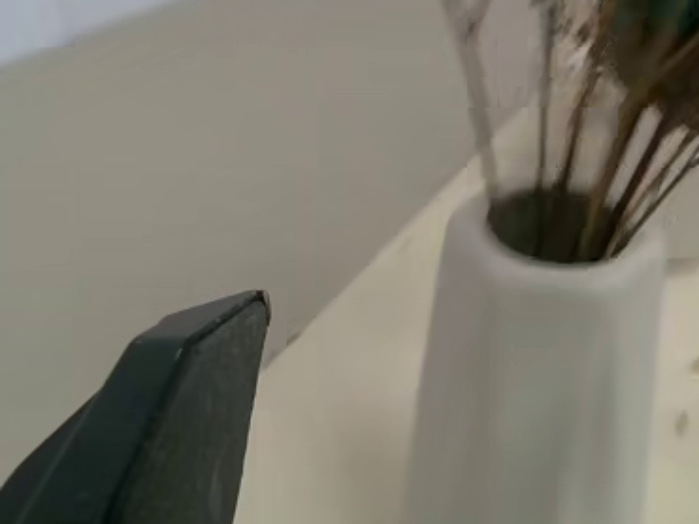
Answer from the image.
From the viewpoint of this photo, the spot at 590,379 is 14.5 cm away.
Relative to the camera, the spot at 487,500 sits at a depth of 16.8 cm.
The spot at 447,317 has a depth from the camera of 16.1 cm.
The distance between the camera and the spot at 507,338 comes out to 14.7 cm.
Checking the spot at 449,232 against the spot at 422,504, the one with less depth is the spot at 449,232.
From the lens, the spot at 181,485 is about 7.4 cm away.
